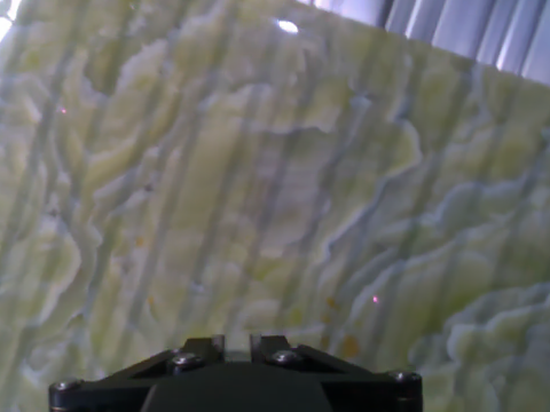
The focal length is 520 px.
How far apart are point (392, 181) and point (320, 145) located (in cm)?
6.6

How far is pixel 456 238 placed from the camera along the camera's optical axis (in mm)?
436

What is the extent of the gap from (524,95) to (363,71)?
131 mm

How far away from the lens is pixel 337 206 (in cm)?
43.0

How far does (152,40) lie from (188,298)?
0.214m

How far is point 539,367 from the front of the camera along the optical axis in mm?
444

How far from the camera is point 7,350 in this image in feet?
1.386

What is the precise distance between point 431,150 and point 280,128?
125 mm

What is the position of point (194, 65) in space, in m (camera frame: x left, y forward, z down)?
(0.066, 0.418, -0.115)

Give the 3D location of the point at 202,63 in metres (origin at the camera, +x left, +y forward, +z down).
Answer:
(0.059, 0.419, -0.116)

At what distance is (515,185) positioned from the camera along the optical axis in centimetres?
43.6

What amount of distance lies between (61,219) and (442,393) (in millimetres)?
348

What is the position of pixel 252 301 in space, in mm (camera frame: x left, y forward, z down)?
(19, 431, 80)

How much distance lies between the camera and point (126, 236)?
42.3 centimetres

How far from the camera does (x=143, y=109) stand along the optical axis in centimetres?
41.8

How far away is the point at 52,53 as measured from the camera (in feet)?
1.354

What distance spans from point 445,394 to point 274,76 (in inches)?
11.76

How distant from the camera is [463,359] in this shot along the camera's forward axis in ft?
1.448
